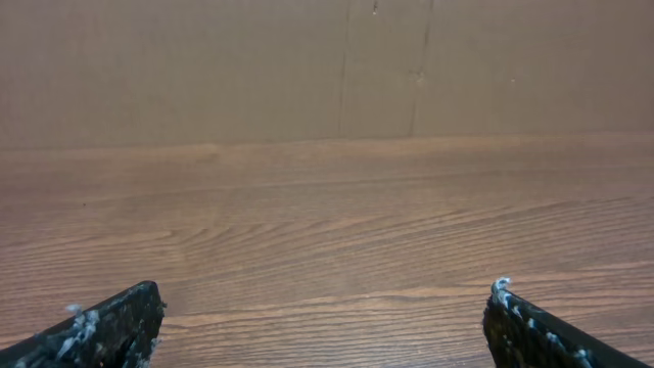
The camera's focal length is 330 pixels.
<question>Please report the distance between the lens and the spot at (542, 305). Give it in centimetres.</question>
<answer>approx. 30.8 cm</answer>
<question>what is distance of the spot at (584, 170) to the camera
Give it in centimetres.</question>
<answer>approx. 55.7 cm</answer>
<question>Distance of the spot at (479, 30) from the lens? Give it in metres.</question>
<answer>approx. 0.582 m</answer>
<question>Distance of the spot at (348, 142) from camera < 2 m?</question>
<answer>yes</answer>
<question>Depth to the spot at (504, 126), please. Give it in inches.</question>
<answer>approx. 27.0 in</answer>
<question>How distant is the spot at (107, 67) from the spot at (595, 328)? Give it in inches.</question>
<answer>approx. 27.3 in</answer>
